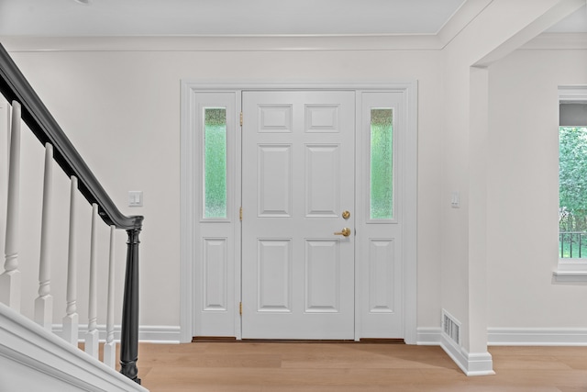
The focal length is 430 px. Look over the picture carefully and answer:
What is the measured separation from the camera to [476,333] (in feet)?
9.73

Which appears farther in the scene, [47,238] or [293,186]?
[293,186]

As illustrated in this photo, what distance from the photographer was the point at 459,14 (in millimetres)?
3006

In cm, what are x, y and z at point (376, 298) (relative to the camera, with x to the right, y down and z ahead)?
(68, 84, 351)

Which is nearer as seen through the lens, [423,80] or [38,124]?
[38,124]

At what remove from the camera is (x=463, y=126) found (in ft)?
10.0

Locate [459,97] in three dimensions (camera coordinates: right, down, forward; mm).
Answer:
(1211, -714, 3125)

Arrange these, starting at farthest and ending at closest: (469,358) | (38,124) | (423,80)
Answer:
(423,80) → (469,358) → (38,124)

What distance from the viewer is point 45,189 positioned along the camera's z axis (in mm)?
1219

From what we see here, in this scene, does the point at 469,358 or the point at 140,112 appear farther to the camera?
the point at 140,112

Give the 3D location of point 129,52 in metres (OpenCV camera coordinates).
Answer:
(-1.33, -1.17, 3.50)

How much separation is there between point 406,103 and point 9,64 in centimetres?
296

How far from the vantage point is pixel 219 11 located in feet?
9.97

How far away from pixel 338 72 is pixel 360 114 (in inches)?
14.9

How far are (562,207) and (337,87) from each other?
210 centimetres

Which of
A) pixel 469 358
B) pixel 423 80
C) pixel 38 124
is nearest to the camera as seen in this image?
pixel 38 124

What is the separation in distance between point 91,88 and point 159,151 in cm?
76

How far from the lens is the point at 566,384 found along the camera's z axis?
9.01 feet

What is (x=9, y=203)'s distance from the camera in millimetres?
1057

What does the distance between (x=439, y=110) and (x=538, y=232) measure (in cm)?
126

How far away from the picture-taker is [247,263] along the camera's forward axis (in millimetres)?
3527

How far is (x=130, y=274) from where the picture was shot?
1.92m

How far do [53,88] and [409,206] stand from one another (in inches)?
120
